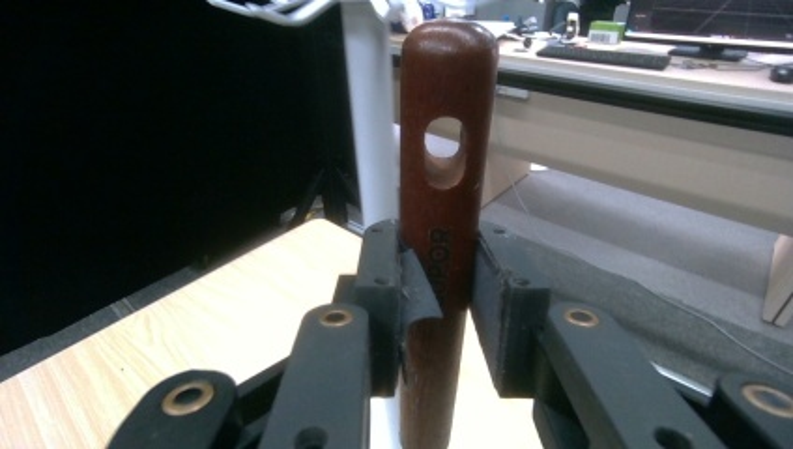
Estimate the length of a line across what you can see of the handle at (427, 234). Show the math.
True size ≈ 1.7 cm
Opposite edges: (401, 234), (475, 234)
Apparent size = 475 − 401 = 74 px
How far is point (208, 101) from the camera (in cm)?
124.2
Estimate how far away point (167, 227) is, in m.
1.333
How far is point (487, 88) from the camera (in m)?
0.081
